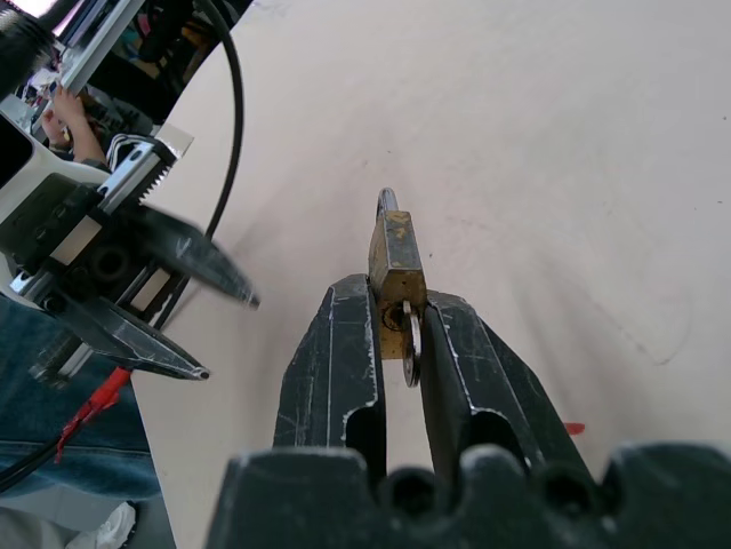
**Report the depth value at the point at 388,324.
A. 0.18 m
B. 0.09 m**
B.

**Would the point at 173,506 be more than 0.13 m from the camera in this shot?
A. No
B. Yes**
B.

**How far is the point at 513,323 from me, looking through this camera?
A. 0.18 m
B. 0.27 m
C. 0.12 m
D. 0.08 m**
A.

